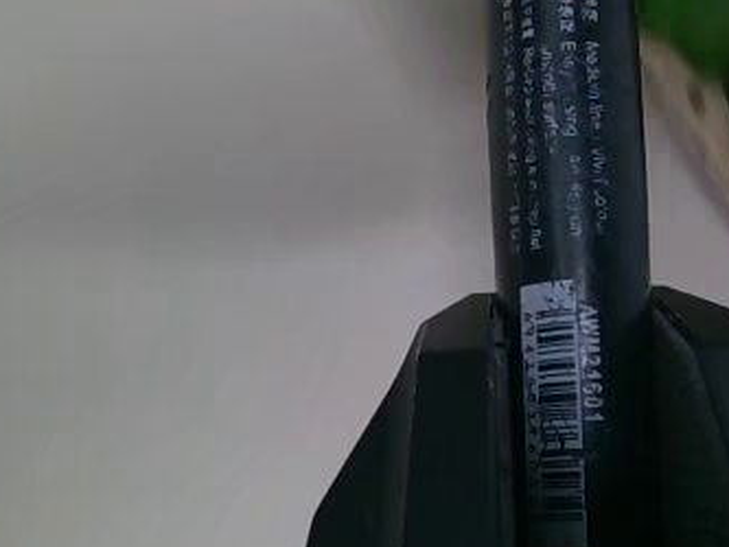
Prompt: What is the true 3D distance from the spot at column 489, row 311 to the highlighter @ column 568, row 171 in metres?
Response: Roughly 0.017 metres

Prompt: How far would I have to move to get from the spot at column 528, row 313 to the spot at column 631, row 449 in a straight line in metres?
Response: Roughly 0.017 metres

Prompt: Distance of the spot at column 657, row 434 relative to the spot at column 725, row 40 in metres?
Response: Roughly 0.067 metres

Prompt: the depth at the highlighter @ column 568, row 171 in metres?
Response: Roughly 0.087 metres

